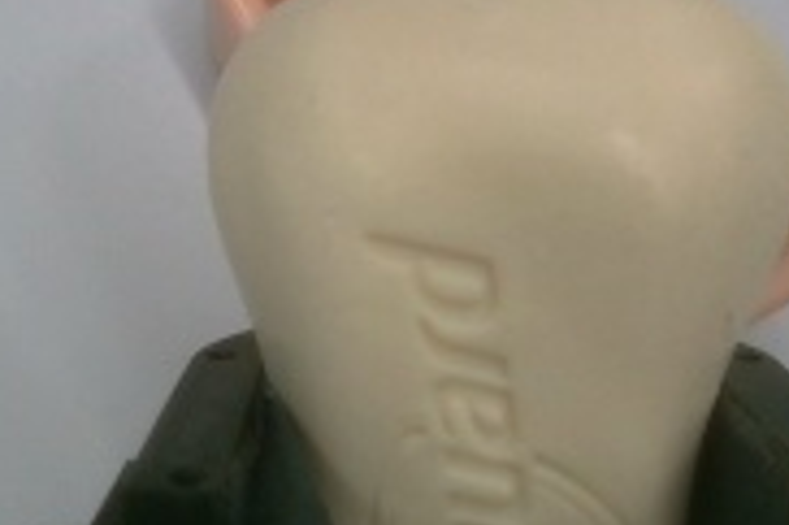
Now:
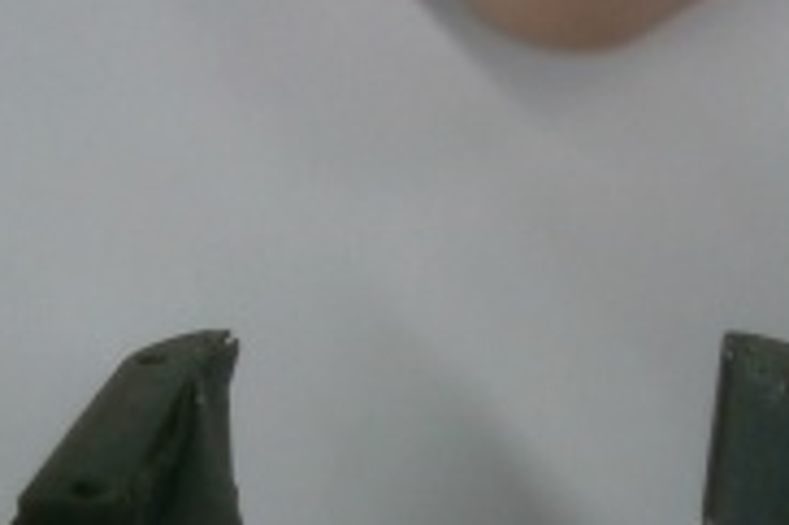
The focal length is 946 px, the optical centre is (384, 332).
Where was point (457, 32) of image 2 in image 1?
hidden
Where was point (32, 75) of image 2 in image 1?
[25, 431]
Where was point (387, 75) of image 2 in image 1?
hidden
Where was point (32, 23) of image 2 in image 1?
[27, 377]
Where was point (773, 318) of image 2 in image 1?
out of view
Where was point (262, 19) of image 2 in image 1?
hidden
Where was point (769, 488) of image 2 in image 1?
on the gripper
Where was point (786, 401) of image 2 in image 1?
on the gripper
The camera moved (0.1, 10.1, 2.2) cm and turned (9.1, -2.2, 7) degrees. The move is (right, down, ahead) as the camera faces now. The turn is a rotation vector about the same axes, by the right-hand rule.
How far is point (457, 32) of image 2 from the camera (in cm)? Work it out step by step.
In image 1: hidden, so can't triangulate
Depth by eye ≈ 16.5 cm
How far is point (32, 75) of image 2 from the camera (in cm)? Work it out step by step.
In image 1: (25, 431)
Lens distortion: small
Without the rotation = (25, 431) rotated by (-9.1, 2.2, -7) degrees = (79, 626)
Shift in y = 626 − 75 = 551 px
Pixels from centre = 626 − 332 = 294 px
Depth = (focal length × move down − pixels from centre × move ahead) / shift = (946 × 10.1 − 294 × 2.2) / 551 = (9554.6 − 646.8) / 551 = 8907.8 / 551 = 16.2 cm
